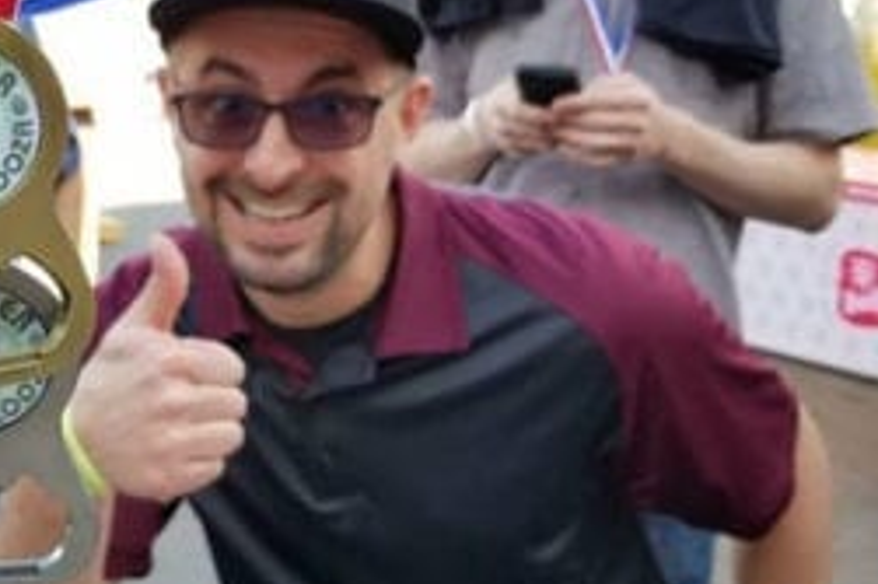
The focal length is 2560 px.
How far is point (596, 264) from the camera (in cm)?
196.1
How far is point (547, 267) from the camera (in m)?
1.959
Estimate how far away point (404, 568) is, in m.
1.938
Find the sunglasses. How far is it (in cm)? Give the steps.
Pixel: (299, 117)
Endpoints: (176, 113), (372, 117)
Apparent size = √((372 - 176)² + (117 - 113)²) = 196 px
Real size ≈ 14.7 cm
Depth = focal length × real size / apparent size = 2560 × 14.7 / 196 = 192.0 cm
